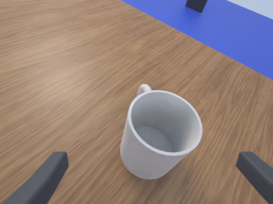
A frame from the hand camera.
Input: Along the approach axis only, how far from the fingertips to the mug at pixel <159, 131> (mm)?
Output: 151 mm or so.
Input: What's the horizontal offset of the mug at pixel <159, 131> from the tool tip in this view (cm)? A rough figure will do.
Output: From here, 3 cm right.
